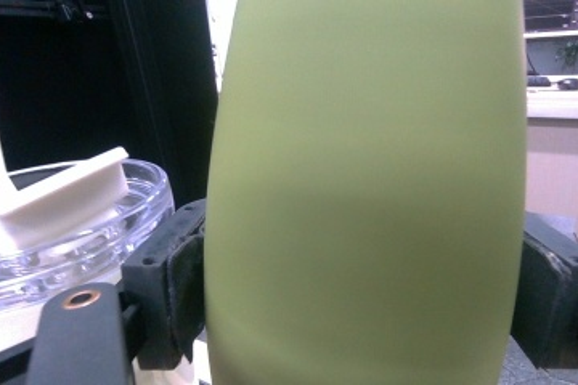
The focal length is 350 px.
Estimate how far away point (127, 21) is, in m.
1.033
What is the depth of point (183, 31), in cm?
111.4
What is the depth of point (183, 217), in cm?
8.6
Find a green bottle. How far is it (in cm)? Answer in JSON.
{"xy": [368, 183], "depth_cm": 5.4}
